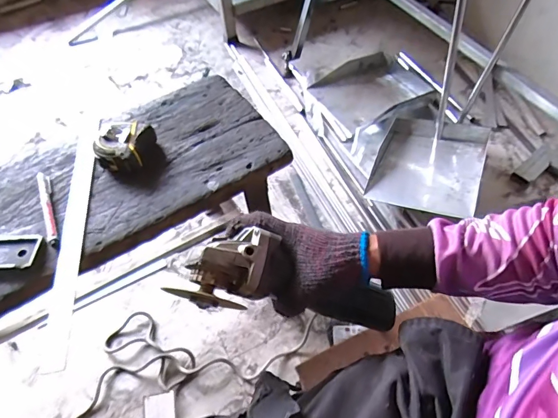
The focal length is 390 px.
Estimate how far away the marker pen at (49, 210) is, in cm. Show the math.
Edges: (42, 173), (54, 248)
True span parallel to the image plane: about 10.3 cm
Span in the image = sqrt((54 - 42)^2 + (248 - 173)^2) = 76 px
Depth = focal length * true span / span in the image = 390 * 10.3 / 76 = 52.9 cm
